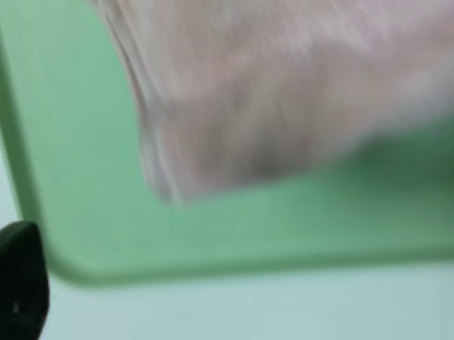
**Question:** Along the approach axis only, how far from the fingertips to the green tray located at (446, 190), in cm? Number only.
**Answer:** 14.2

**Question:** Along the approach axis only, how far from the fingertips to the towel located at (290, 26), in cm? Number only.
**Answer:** 15.8

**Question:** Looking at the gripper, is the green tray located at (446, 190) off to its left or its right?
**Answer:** right

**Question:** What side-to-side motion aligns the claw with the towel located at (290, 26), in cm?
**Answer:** 1.3 to the right

